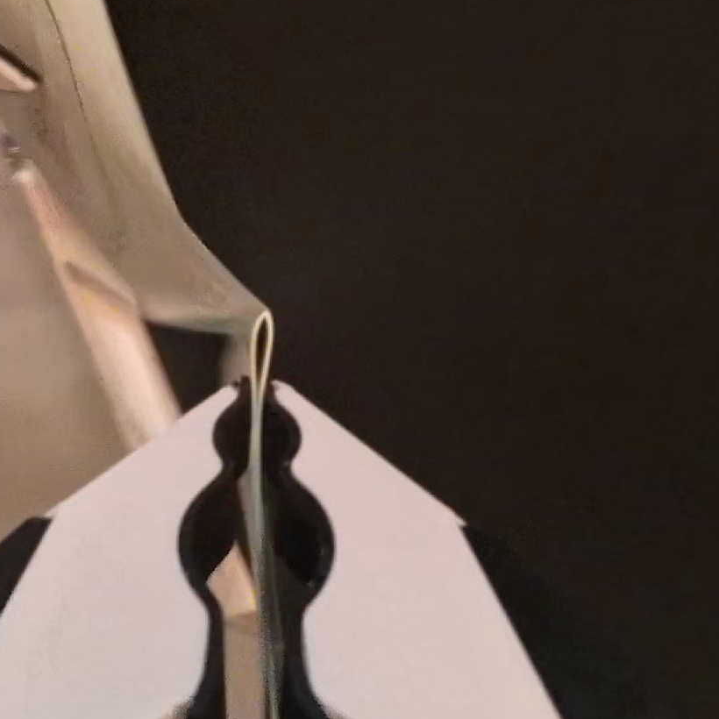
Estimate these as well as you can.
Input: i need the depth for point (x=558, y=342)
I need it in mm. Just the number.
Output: 146
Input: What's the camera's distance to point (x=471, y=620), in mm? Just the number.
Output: 80
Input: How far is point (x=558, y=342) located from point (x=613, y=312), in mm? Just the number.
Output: 12
